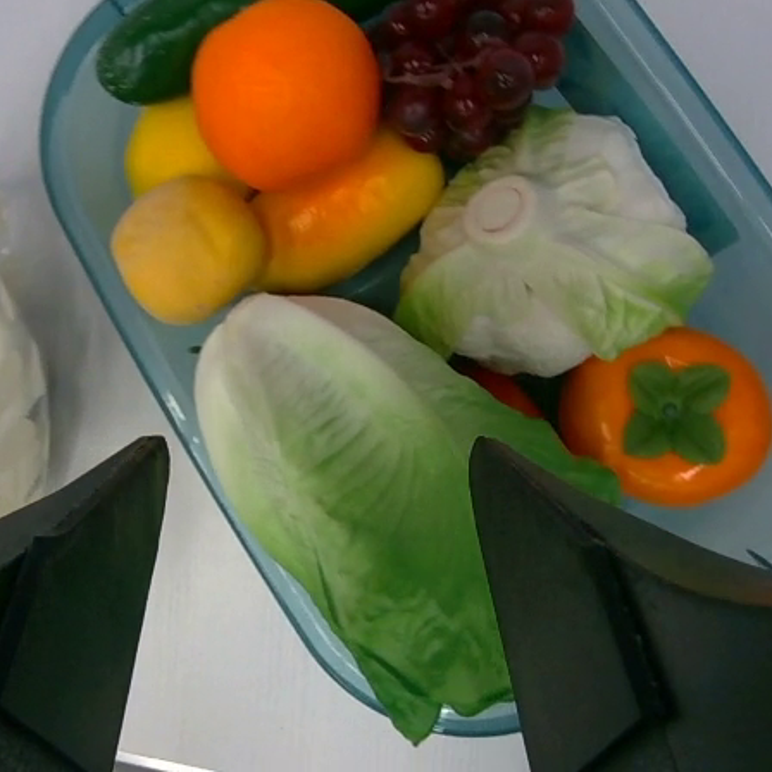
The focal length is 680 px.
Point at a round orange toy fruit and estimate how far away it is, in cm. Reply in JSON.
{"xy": [285, 78], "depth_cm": 24.5}
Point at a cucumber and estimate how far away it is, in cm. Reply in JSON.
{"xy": [147, 57], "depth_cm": 28.9}
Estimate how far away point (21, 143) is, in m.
0.404
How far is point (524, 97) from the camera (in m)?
0.244
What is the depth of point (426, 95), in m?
0.259
